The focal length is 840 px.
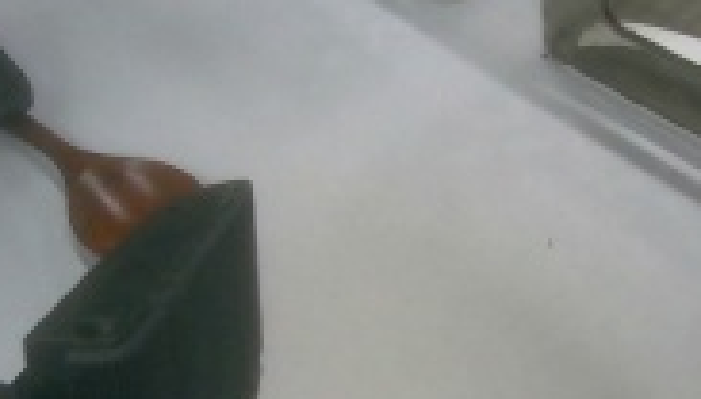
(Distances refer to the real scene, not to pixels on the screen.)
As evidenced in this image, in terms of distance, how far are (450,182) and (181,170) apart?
97mm

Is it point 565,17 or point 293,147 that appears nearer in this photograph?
point 565,17

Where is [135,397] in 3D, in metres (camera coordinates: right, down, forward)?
(-0.017, 0.016, 0.071)

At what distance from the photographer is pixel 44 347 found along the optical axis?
0.07 m

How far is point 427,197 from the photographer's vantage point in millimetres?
289

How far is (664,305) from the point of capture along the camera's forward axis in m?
0.24

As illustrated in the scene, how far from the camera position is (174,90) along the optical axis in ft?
1.15

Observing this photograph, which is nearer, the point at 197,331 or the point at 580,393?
the point at 197,331

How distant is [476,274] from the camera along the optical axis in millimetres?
264

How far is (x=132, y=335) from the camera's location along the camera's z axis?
7.2 centimetres

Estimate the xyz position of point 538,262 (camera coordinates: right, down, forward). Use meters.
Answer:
(0.060, 0.020, 0.262)

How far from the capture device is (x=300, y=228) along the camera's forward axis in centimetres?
29.1

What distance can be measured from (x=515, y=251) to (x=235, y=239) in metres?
0.19

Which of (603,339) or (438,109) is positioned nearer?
(603,339)

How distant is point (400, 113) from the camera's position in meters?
0.32

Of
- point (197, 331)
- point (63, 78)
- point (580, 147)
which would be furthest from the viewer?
point (63, 78)

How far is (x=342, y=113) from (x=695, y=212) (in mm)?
135

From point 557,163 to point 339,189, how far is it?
78 millimetres

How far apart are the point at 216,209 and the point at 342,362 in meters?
0.17

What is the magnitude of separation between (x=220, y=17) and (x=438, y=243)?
161 millimetres

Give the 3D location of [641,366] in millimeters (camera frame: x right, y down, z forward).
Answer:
(84, 48, 233)

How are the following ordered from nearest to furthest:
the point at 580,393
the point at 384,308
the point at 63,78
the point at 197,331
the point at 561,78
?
the point at 197,331 → the point at 580,393 → the point at 384,308 → the point at 561,78 → the point at 63,78

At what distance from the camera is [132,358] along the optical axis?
0.230 feet
